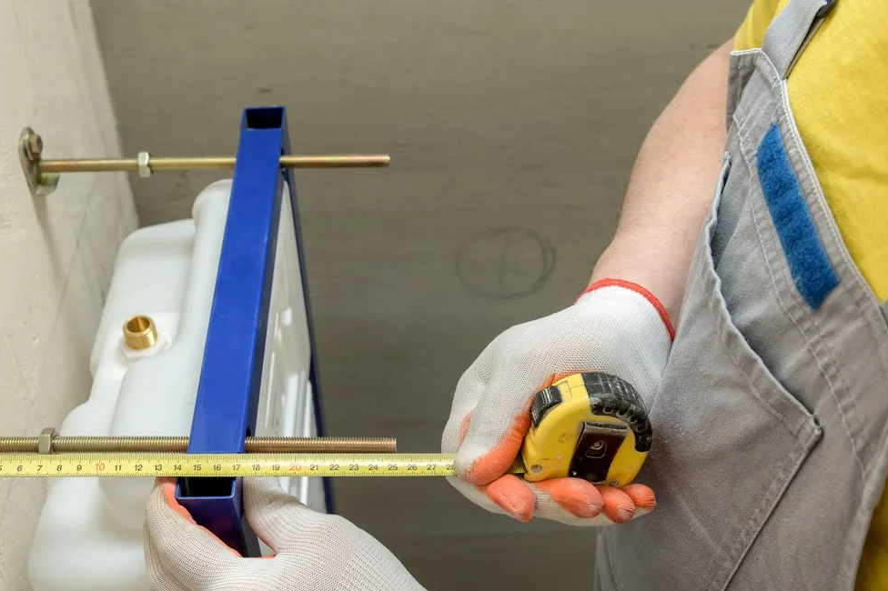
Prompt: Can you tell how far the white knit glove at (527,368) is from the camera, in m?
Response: 0.588 m

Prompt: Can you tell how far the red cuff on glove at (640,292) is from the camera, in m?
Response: 0.632 m

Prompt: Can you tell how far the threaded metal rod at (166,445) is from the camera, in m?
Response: 0.538 m

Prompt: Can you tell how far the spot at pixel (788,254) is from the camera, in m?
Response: 0.508 m

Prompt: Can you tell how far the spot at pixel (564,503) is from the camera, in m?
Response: 0.559 m

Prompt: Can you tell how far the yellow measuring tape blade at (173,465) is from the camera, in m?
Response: 0.522 m

